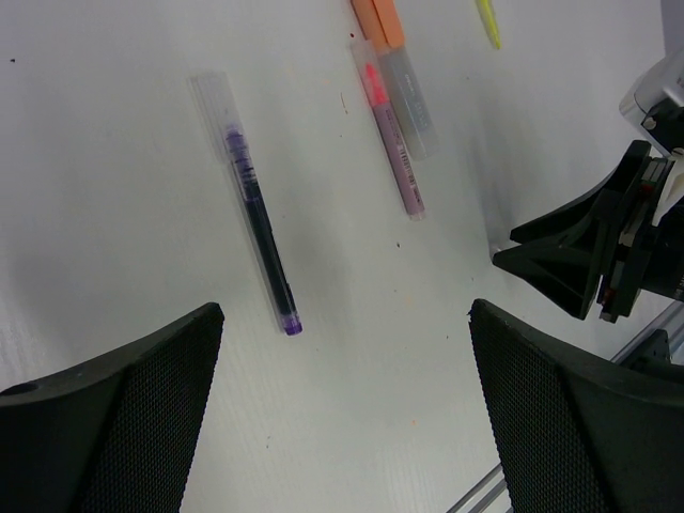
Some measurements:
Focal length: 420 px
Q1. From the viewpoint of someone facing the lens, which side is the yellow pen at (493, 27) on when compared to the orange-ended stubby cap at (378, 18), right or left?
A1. left

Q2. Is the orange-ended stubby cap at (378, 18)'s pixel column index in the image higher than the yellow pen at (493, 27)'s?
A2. no

